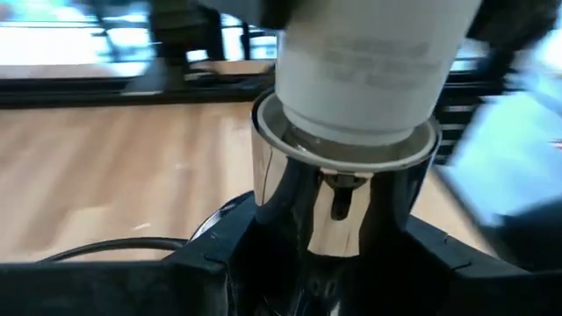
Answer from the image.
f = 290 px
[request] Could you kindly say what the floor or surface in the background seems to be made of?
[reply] It looks like wood
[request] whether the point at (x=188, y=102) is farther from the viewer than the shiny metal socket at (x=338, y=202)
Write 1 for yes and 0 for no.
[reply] 1
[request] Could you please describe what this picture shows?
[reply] A close-up of a pale cylindrical object at the opening of a shiny round holder, with black gripper parts in the foreground and a blurry room behind.
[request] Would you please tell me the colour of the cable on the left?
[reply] Black
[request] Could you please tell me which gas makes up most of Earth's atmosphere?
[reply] Nitrogen
